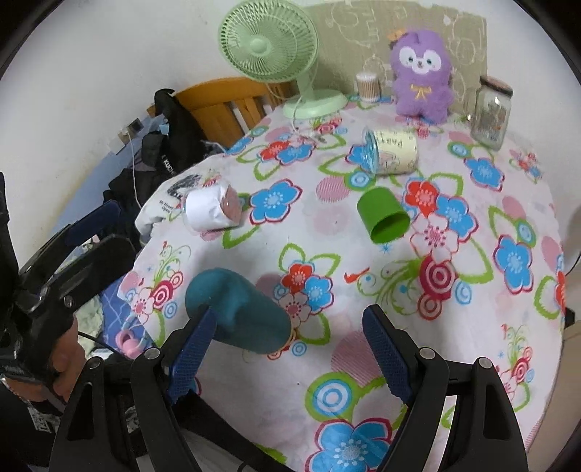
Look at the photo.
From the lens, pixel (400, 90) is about 34.1 cm away.
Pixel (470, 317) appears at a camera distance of 17.2 cm.
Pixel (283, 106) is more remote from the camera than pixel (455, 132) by 20.2 cm.
